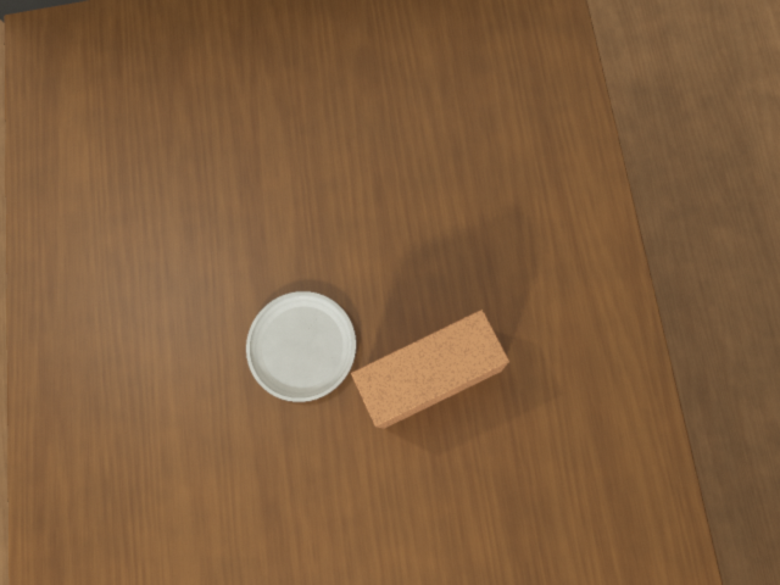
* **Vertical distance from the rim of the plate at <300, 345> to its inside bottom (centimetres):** 1.0
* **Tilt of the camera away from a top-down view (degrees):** 13
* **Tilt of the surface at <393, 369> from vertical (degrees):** 90
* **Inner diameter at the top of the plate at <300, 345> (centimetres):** 13.1
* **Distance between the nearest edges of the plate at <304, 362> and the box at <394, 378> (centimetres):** 1.9
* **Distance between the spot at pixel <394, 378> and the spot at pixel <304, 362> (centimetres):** 16.3
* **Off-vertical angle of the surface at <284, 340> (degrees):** 90
